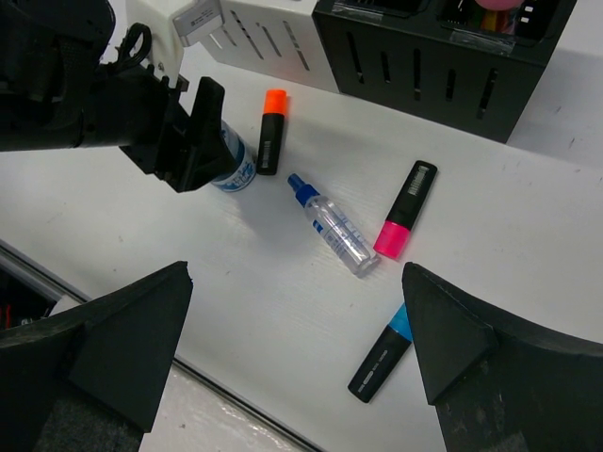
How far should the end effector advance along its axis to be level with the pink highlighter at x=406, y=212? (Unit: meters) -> 0.16 m
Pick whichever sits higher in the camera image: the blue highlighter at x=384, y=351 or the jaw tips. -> The jaw tips
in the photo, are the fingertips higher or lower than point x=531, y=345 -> Higher
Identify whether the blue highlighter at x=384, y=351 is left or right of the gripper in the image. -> Right
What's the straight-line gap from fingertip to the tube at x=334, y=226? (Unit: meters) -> 0.23 m
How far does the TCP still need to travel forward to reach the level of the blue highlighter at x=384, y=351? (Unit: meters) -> 0.05 m
